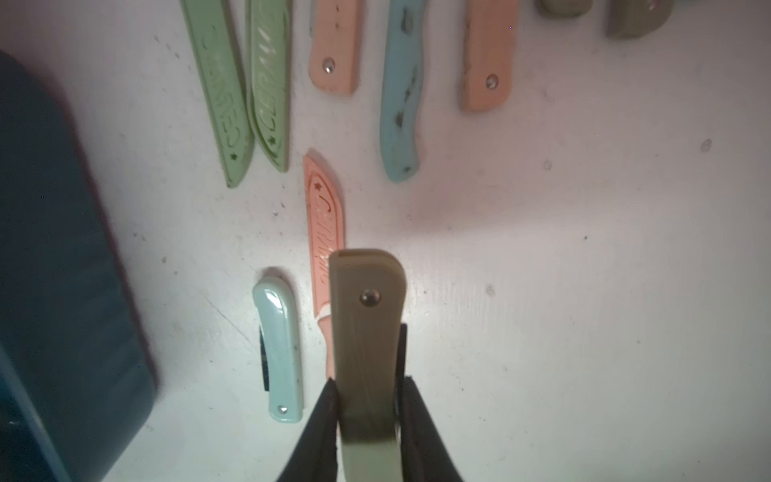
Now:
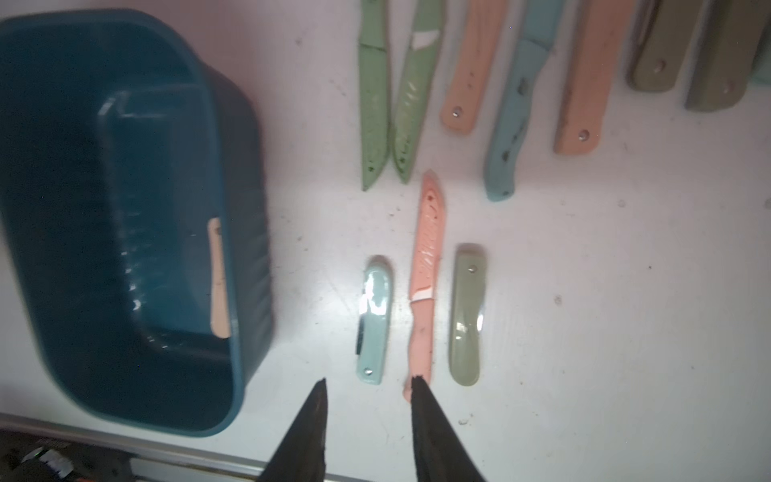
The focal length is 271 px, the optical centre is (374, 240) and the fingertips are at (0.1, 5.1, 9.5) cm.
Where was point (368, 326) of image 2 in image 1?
[271, 357]
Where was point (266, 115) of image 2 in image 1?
[73, 95]
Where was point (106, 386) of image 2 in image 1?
out of view
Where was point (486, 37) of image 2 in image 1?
out of view
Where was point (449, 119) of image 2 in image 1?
[321, 77]
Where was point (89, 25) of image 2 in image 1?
out of view
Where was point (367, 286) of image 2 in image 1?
[261, 309]
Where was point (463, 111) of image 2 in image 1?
[336, 63]
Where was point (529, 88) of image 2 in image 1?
[417, 22]
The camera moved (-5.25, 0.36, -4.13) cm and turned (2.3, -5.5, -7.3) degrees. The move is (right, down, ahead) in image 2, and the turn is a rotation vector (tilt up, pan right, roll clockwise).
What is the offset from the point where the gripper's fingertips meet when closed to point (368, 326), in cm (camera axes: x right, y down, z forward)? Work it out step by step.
In image 1: (271, 357)
Lens distortion: small
Without the rotation = (271, 357) rotated by (-2.3, 5.5, 7.3) degrees = (284, 354)
Shift in x = 284 − 368 = -84 px
Pixels from centre = 284 − 374 = -90 px
Depth = (focal length × move right − pixels from centre × move ahead) / shift = (271 × (-5.25) − (-90) × (-4.13)) / (-84) = (-1422.75 − 371.7) / (-84) = -1794.45 / (-84) = 21.4 cm
Right of the camera ≈ -0.5 cm
Down from the camera ≈ 6.3 cm
Offset = (right, down, depth) − fingertips = (-0.5, 6.3, 21.4) − (0.1, 5.1, 9.5) = (-0.6, 1.2, 11.9) cm
Between the fingers? no
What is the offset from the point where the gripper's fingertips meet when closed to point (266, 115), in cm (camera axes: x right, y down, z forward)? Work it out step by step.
In image 1: (73, 95)
Lens distortion: small
Without the rotation = (73, 95) rotated by (-2.3, 5.5, 7.3) degrees = (148, 89)
Shift in x = 148 − 266 = -118 px
Pixels from centre = 148 − 374 = -226 px
Depth = (focal length × move right − pixels from centre × move ahead) / shift = (271 × (-5.25) − (-226) × (-4.13)) / (-118) = (-1422.75 − 933.38) / (-118) = -2356.13 / (-118) = 20.0 cm
Right of the camera ≈ -8.0 cm
Down from the camera ≈ -8.6 cm
Offset = (right, down, depth) − fingertips = (-8.0, -8.6, 20.0) − (0.1, 5.1, 9.5) = (-8.1, -13.7, 10.5) cm
Between the fingers? no
